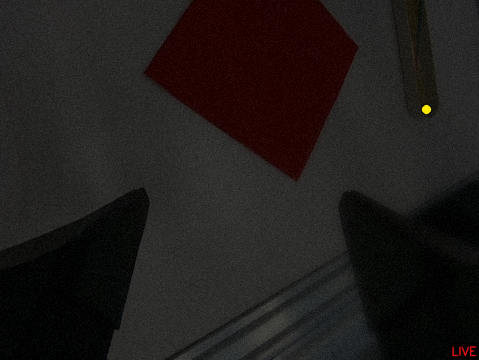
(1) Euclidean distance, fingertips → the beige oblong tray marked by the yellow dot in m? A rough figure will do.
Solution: The separation between the fingertips and the beige oblong tray marked by the yellow dot measures 0.43 metres.
